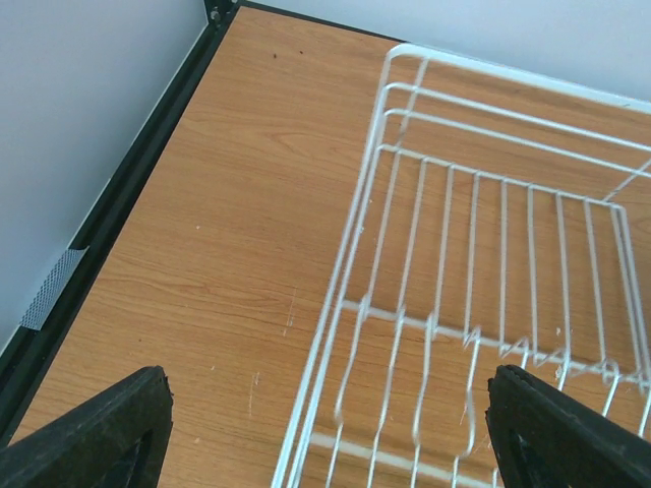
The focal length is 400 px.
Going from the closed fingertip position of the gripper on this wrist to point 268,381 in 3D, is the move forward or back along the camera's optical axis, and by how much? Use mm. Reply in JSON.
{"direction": "forward", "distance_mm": 237}

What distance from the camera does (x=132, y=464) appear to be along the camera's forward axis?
0.08m

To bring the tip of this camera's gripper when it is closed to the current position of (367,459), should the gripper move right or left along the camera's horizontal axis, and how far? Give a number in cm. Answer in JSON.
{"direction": "right", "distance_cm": 3.5}

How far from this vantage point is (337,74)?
48.8cm

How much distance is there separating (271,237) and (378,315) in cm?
12.7

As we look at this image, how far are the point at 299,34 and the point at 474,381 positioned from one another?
458 mm

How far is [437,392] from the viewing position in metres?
0.34

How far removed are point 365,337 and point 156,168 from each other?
0.27 m

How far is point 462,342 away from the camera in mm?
358

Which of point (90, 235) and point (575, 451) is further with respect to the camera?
point (90, 235)

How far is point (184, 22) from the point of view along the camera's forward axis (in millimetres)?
517

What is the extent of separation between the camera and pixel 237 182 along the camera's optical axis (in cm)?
41.2

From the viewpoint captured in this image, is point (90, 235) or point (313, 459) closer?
point (313, 459)

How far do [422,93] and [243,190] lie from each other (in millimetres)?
248

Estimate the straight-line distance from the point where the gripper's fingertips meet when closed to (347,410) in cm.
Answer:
25.4

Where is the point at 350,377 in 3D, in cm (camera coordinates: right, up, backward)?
(2.4, -11.3, -33.8)

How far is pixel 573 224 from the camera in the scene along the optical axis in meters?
0.42

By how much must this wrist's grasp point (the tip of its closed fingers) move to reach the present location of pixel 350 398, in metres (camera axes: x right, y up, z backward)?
(0.022, -0.093, -0.236)

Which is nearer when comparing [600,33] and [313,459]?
[313,459]

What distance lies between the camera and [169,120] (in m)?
0.47

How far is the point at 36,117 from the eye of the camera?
0.34m

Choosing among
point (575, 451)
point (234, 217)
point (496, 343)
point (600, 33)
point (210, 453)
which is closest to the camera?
point (575, 451)

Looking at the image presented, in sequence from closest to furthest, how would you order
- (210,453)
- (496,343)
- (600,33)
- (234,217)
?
1. (210,453)
2. (496,343)
3. (234,217)
4. (600,33)

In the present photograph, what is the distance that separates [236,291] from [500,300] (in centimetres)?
24.9

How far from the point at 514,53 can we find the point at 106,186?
0.54 m

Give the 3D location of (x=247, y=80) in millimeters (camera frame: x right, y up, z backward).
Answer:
(-89, 196, -473)

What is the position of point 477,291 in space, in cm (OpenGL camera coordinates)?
(14.9, -4.4, -38.1)
